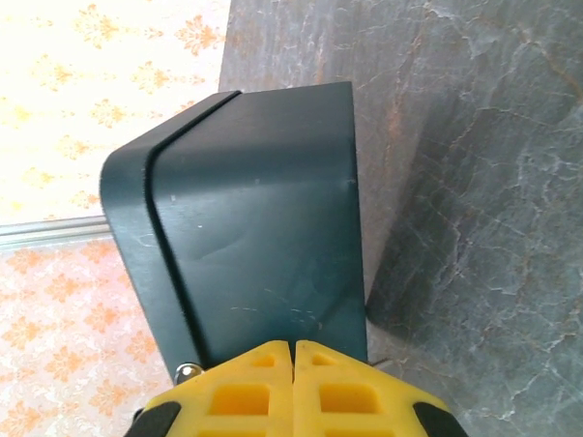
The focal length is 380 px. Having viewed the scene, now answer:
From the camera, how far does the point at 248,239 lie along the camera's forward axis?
8.9 cm

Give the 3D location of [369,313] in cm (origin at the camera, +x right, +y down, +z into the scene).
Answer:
(5.6, 6.8, 27.0)

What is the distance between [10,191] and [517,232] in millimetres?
764

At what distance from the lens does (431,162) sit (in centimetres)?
19.9

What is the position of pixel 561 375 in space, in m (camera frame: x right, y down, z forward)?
(0.108, 0.063, 0.149)

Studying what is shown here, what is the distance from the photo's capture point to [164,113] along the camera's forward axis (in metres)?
0.607

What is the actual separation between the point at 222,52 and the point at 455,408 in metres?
0.519

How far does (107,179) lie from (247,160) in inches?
1.30

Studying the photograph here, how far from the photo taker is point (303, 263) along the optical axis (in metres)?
0.093

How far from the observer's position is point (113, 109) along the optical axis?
0.574 metres

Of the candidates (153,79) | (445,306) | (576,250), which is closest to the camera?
(576,250)

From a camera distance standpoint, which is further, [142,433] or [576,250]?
[576,250]

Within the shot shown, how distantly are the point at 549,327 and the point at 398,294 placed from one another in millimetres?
94

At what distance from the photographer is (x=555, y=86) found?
138mm

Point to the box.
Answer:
(254, 232)

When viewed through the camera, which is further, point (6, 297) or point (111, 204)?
point (6, 297)

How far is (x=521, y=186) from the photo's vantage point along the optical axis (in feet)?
0.508

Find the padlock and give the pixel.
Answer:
(184, 373)

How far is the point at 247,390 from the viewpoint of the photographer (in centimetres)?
7.2
